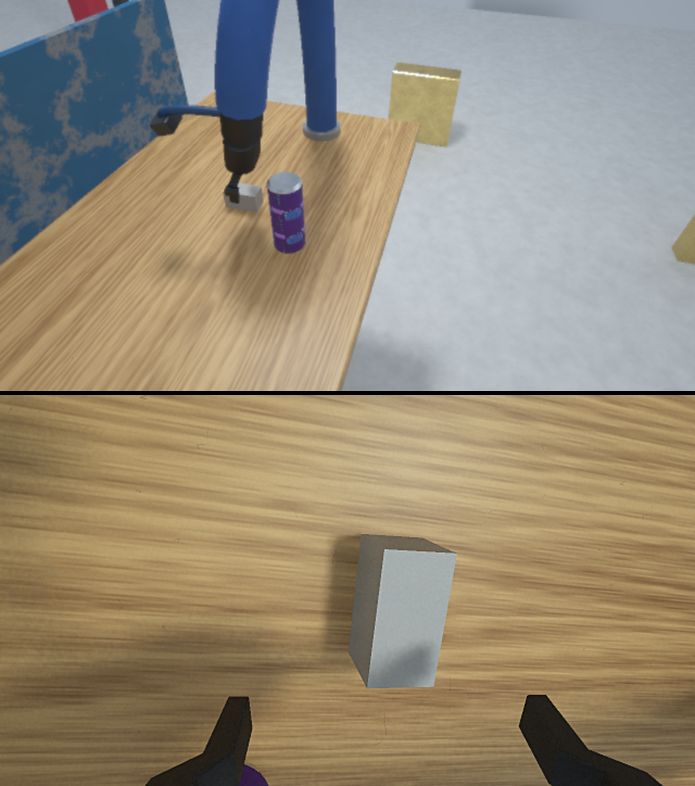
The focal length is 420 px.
Point (491, 689) appears at a camera distance of 10 inches.
Point (234, 459) and point (410, 593) sit about 4 inches from each other.
From where the picture was taken, the block located at (400, 610) is about 7 inches away.
Along the camera's viewing axis, point (332, 588) is 8 inches out.
Comparing how far point (234, 459) and point (635, 399) are from the camera, the farther is point (635, 399).
Along the camera's viewing axis, point (410, 593) is 7 inches out.
Point (430, 543) is at a depth of 8 inches.
From where the picture was taken, point (245, 536) is about 7 inches away.
